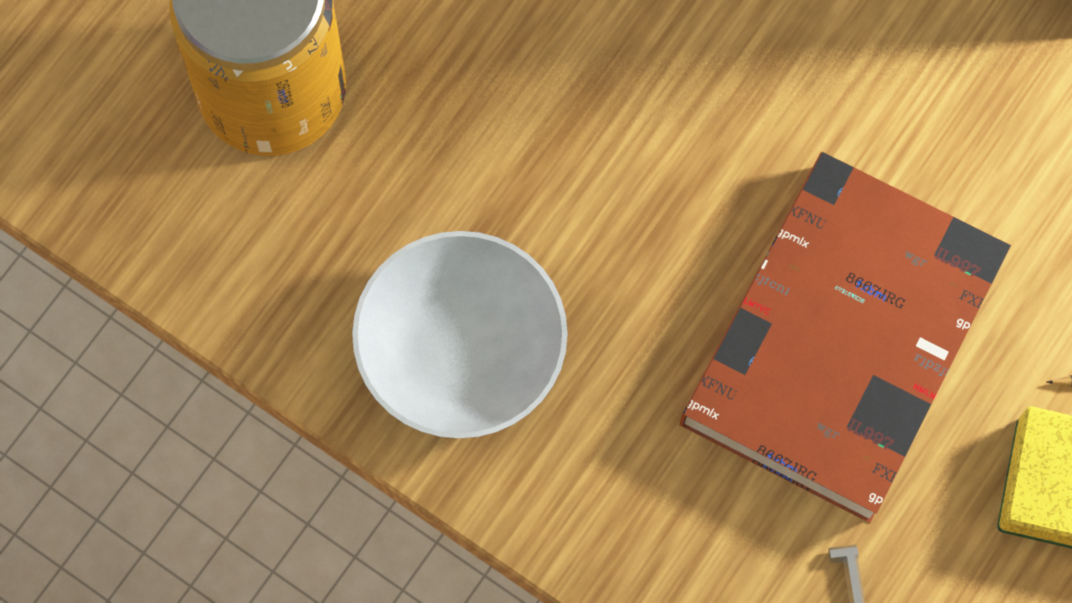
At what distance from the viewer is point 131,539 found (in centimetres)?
207.6

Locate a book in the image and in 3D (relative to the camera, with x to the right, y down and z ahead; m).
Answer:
(845, 337), at (0.176, 0.020, 1.446)

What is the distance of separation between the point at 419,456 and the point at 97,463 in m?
0.707

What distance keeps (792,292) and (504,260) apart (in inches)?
6.54

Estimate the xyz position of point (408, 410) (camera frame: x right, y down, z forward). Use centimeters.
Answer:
(-7.2, 6.2, 143.9)

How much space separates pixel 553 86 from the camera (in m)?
1.516

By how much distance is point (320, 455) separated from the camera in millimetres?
2098

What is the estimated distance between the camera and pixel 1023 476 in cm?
142.3

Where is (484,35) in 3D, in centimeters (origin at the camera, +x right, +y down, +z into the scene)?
(-3.1, -15.9, 152.5)

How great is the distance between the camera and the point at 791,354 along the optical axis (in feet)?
4.734

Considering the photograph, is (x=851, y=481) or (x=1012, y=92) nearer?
(x=851, y=481)

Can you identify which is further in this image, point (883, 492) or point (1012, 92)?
point (1012, 92)

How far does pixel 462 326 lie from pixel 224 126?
0.589 ft

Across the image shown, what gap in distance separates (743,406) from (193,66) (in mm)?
360

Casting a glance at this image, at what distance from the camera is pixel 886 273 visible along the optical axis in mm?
1457

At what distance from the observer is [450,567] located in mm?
2073

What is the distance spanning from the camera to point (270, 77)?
1380mm
